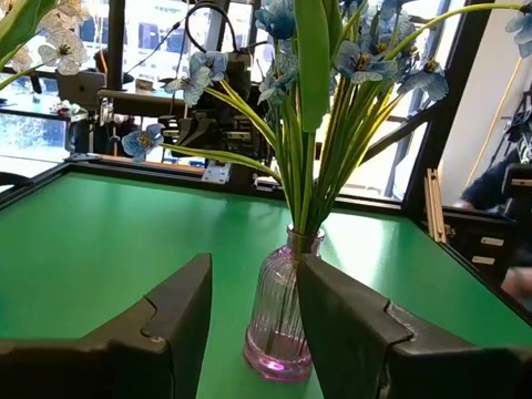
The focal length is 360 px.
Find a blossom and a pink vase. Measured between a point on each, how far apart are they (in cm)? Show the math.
Blossom: at (139, 142), depth: about 26.8 cm
Pink vase: at (277, 354), depth: about 30.4 cm
Gap across the image: about 20.5 cm
Depth gap = 30.4 - 26.8 = 3.6 cm
Straight-line distance = sqrt(gap across the image^2 + depth gap^2) = sqrt(20.5^2 + 3.6^2) = 20.8 cm
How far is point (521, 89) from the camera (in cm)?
290.1
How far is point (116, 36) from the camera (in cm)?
101.4
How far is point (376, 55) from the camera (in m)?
0.215
